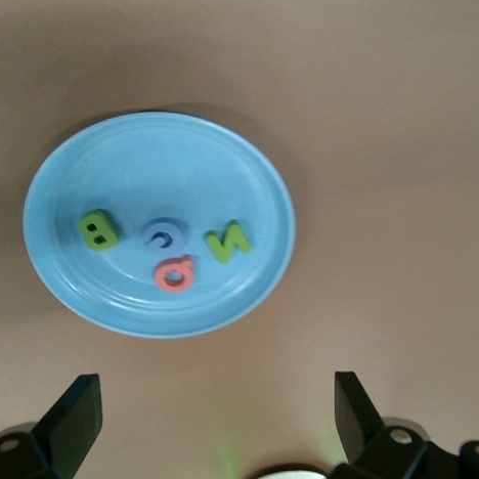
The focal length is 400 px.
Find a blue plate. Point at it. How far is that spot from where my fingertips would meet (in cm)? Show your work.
Where the fingertips would meet: pixel (217, 379), depth ≈ 16.4 cm
Blue plate: pixel (144, 171), depth ≈ 28.8 cm
Forward = object depth − fingertip depth = 28.8 − 16.4 = 12.4 cm
Right of the fingertips ≈ -6.1 cm
Down from the fingertips ≈ -10.6 cm
Total distance = √(forward² + right² + down²) = √(12.4² + (-6.1)² + (-10.6)²) = 17.4 cm
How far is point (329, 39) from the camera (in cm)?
25.9
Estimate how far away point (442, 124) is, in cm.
29.9
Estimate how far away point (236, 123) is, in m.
0.28
